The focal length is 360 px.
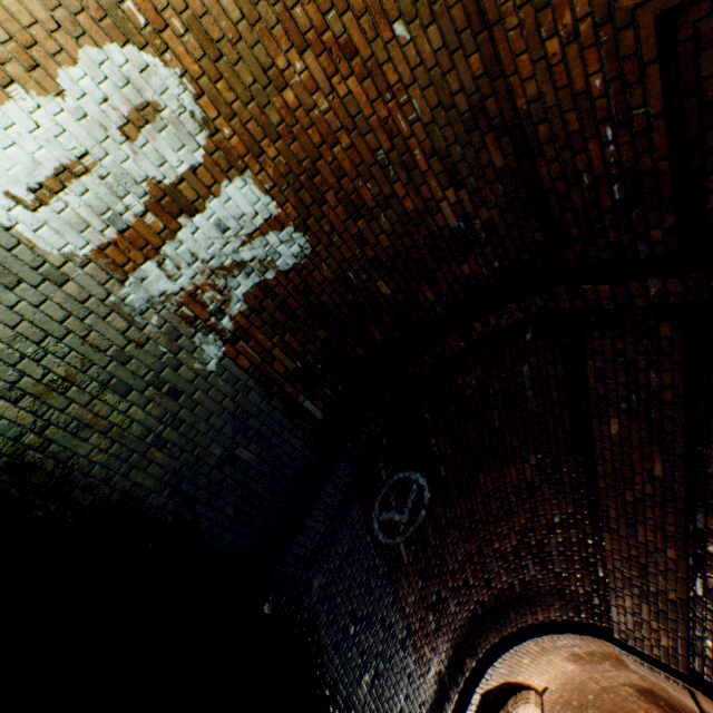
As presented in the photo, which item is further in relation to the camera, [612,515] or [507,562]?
[507,562]

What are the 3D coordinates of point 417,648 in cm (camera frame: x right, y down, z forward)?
(88, 426, 520)

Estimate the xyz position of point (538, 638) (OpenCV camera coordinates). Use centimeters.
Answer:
(302, 468, 590)

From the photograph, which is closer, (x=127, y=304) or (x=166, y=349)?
(x=127, y=304)

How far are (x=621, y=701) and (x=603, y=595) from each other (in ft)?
26.3

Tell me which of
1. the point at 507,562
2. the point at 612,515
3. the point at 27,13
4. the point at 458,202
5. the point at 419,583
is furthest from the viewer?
the point at 507,562

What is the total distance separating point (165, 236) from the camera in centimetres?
278

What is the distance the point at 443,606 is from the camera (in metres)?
5.49

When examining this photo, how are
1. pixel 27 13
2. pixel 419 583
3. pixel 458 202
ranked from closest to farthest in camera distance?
pixel 27 13
pixel 458 202
pixel 419 583

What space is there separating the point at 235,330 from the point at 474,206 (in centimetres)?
251

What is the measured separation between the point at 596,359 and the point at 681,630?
3.79 m

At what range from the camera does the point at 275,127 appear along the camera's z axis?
291cm

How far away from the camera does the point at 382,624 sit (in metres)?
4.70

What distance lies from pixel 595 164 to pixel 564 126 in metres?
0.38

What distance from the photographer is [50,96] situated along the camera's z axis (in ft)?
7.52

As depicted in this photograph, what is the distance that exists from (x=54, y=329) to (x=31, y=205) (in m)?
0.79

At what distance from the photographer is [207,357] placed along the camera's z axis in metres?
3.06

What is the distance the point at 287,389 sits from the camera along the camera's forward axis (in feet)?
11.8

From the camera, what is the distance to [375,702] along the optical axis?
185 inches

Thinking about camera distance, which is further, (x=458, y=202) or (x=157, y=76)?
(x=458, y=202)

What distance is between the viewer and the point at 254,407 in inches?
133

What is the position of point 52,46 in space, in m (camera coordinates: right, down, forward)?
(-1.92, -1.97, 2.26)

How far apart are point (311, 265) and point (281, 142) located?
1.05 metres
